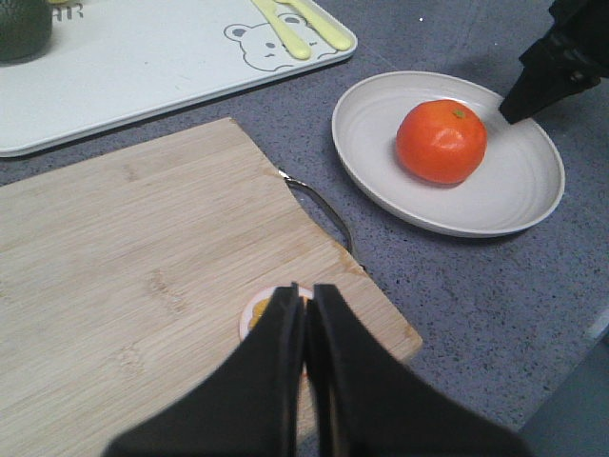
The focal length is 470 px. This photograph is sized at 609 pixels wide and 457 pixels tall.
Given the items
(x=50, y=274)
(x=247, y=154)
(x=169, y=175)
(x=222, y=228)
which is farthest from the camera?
(x=247, y=154)

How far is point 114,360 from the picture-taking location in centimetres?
25.3

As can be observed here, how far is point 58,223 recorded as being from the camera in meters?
0.304

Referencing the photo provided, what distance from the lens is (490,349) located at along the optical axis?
30.4 centimetres

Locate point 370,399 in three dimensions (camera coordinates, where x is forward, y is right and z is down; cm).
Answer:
(6.9, 1.0, 2.8)

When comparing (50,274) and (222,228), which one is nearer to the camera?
(50,274)

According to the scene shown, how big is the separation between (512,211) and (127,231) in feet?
0.967

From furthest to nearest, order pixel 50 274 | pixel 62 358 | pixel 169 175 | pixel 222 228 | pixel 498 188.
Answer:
pixel 498 188 > pixel 169 175 > pixel 222 228 > pixel 50 274 > pixel 62 358

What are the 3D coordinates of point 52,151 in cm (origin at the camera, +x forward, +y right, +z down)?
(36.3, -19.5, -4.3)

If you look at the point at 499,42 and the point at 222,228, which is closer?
the point at 222,228

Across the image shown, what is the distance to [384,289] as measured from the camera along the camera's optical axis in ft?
1.058

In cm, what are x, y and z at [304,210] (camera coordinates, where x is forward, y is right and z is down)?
(35.7, 0.0, 0.3)

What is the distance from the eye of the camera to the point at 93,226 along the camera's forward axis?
30.6 centimetres

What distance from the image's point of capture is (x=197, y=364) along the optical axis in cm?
25.8

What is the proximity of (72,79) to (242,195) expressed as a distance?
206 mm

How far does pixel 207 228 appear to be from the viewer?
317mm

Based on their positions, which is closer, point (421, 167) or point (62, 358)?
point (62, 358)

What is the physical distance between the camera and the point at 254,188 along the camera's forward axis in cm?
34.6

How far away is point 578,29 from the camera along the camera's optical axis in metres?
0.361

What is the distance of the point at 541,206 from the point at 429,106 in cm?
12.0

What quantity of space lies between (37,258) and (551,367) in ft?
1.077

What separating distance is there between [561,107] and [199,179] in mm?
396

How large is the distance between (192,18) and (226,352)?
0.389 metres
